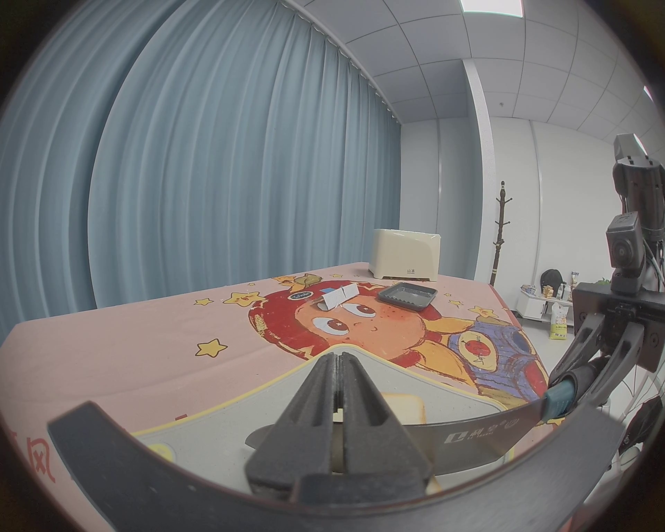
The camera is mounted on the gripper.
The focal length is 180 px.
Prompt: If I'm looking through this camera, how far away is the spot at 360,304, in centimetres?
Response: Estimated at 35 cm.

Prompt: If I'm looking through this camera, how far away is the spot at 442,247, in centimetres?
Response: Estimated at 237 cm.

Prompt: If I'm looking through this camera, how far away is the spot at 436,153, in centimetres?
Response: Estimated at 221 cm.

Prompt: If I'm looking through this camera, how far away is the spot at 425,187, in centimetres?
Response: Estimated at 241 cm.

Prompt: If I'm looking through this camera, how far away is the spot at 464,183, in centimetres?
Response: Estimated at 205 cm.

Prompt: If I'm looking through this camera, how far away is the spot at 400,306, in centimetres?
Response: Estimated at 34 cm.

